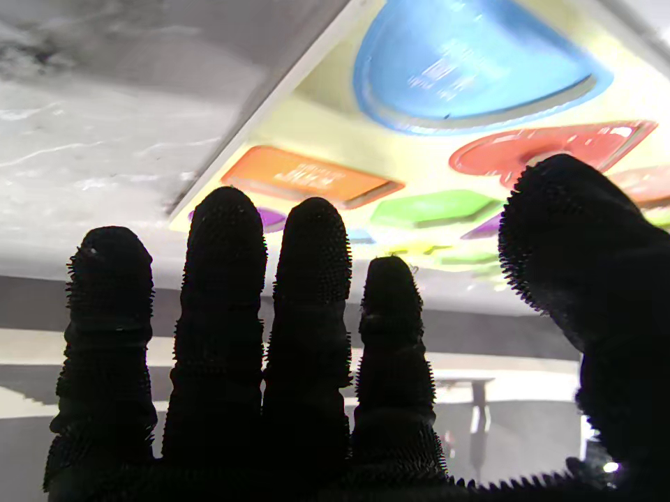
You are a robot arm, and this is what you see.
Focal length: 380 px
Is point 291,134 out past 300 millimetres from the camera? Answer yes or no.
No

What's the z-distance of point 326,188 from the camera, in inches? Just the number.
5.9

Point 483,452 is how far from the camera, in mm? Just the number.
858

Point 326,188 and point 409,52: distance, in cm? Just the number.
7.4

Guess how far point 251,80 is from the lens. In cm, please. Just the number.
9.0

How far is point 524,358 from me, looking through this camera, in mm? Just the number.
979

